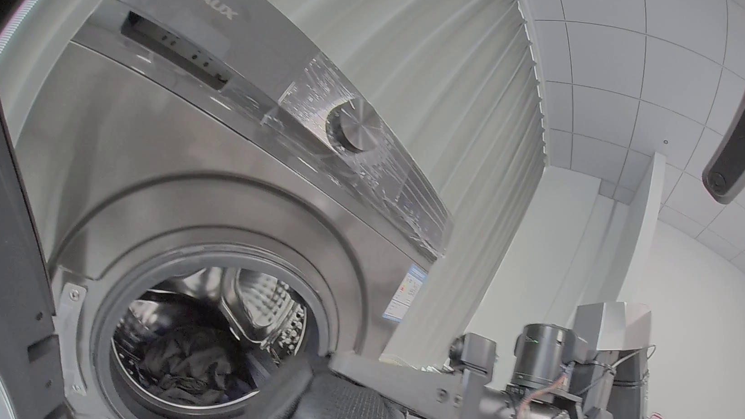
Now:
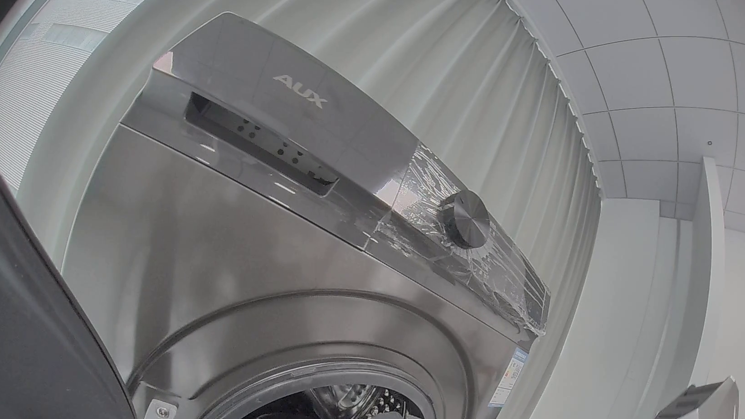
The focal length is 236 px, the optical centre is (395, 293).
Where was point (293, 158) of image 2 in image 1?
[204, 62]
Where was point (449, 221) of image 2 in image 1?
[337, 123]
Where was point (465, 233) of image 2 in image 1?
[352, 136]
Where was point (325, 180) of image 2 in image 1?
[226, 79]
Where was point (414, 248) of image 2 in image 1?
[300, 144]
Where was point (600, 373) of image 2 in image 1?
[516, 322]
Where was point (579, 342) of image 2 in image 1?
[500, 291]
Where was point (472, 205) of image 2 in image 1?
[363, 111]
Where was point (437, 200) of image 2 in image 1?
[330, 104]
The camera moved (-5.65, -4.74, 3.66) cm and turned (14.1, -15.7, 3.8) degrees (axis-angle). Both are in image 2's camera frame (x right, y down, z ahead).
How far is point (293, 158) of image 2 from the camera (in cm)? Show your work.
Match in image 1: (204, 62)
Lens distortion: too large to triangulate
Depth by eye ≈ 14.3 cm
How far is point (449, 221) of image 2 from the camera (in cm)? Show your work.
Match in image 1: (337, 123)
Lens distortion: too large to triangulate
Depth by eye ≈ 21.6 cm
